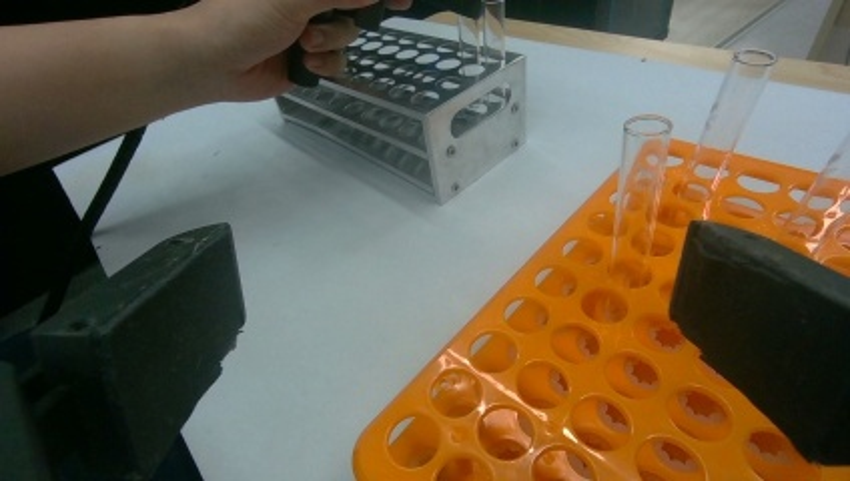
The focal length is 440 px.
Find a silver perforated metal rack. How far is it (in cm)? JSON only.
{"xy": [423, 107], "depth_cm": 27.9}
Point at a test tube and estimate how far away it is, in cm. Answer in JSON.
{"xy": [748, 73], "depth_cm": 17.1}
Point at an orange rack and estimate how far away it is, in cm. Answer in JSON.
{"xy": [568, 391], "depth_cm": 15.6}
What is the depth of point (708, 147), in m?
0.202
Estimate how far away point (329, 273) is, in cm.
28.7
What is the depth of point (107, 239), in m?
0.361
